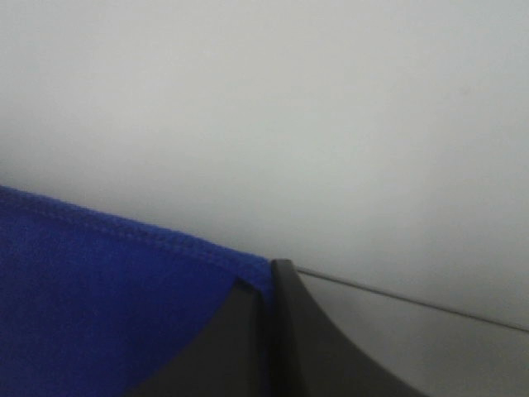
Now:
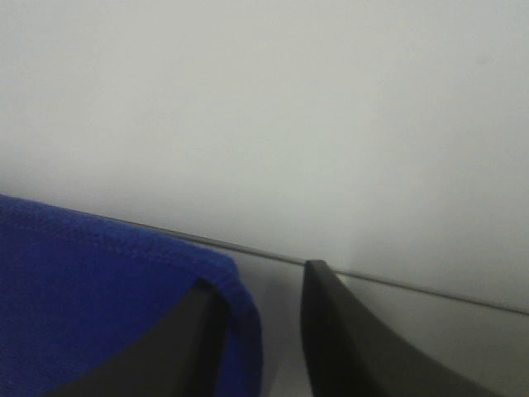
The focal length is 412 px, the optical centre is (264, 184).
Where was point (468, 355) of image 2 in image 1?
[432, 344]
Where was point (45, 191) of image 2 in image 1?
[61, 189]
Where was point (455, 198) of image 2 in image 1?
[429, 208]
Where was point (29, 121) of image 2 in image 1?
[45, 122]
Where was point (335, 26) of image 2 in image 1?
[330, 44]
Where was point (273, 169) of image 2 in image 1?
[270, 176]
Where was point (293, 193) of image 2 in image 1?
[287, 199]
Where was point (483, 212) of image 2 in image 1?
[452, 222]
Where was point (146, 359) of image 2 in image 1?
on the gripper
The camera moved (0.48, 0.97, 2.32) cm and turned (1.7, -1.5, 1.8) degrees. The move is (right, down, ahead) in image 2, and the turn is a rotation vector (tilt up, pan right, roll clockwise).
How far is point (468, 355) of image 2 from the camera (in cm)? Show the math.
In image 1: (432, 344)
Lens distortion: small
Corrected for the turn = (432, 344) rotated by (-1.7, 1.5, -1.8) degrees = (452, 354)
Disparity in x = 452 - 468 = -16 px
Pixels from centre = 452 - 264 = 188 px
Depth = (focal length * move right - pixels from centre * move ahead) / disparity = (412 * 0.48 - 188 * 2.32) / (-16) = (197.76 - 436.16) / (-16) = -238.4 / (-16) = 14.9 cm
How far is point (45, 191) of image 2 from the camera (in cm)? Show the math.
In image 1: (61, 189)
Lens distortion: small
Corrected for the turn = (61, 189) rotated by (-1.7, 1.5, -1.8) degrees = (74, 207)
Disparity in x = 74 - 45 = 29 px
Pixels from centre = 74 - 264 = -190 px
Depth = (focal length * move right - pixels from centre * move ahead) / disparity = (412 * 0.48 - (-190) * 2.32) / 29 = (197.76 - (-440.8)) / 29 = 638.56 / 29 = 22.0 cm
